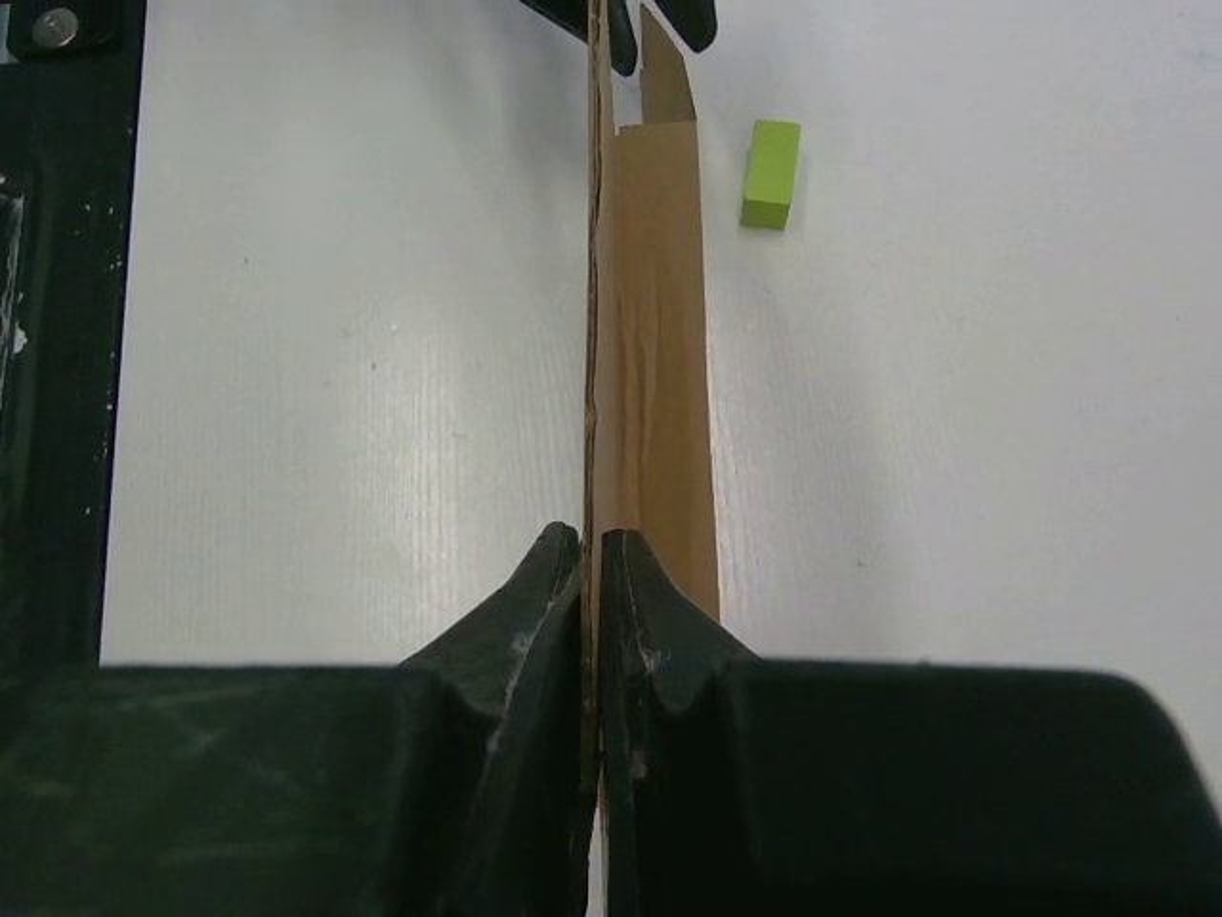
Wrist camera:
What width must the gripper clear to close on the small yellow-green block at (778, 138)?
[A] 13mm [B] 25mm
B
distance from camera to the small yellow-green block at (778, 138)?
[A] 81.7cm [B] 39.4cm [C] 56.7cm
B
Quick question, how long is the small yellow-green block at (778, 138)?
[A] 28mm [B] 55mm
B
